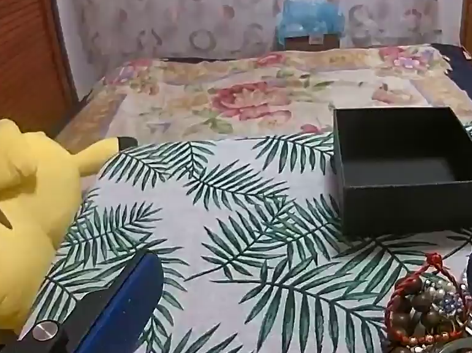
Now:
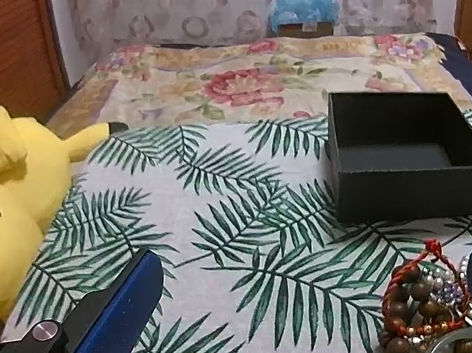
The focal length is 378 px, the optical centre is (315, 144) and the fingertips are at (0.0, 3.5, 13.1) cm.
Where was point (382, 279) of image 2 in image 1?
[386, 291]
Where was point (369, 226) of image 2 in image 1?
[373, 240]
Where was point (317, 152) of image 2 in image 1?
[323, 167]
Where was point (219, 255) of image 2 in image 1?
[228, 268]
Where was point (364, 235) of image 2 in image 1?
[368, 248]
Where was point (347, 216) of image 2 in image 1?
[352, 230]
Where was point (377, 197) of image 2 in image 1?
[382, 211]
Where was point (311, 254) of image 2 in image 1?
[317, 267]
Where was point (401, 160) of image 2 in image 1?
[405, 174]
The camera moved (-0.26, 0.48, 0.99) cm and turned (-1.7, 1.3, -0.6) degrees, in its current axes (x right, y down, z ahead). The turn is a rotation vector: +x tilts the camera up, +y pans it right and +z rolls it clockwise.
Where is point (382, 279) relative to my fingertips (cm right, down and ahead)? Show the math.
In image 1: (386, 291)
Lens distortion: too large to triangulate
Depth by eye ≈ 26.3 cm
Right of the camera ≈ 5.0 cm
Down from the camera ≈ 10.0 cm
Offset = (right, down, depth) - fingertips = (5.0, 10.0, 26.3) - (0.0, 3.5, 13.1) = (5.0, 6.5, 13.2) cm
Would the fingertips close on that exact spot? no
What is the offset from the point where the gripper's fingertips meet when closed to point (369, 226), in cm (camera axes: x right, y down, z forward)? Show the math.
In image 1: (373, 240)
Lens distortion: small
With the camera's turn undone = (373, 240) rotated by (1.7, -1.3, 0.6) degrees = (363, 228)
Disparity in x = 363 - 369 = -6 px, too small to triangulate
Depth by eye ≈ 30.7 cm
Right of the camera ≈ 4.5 cm
Down from the camera ≈ 6.9 cm
Offset = (right, down, depth) - fingertips = (4.5, 6.9, 30.7) - (0.0, 3.5, 13.1) = (4.5, 3.4, 17.6) cm
Would the fingertips close on that exact spot? no
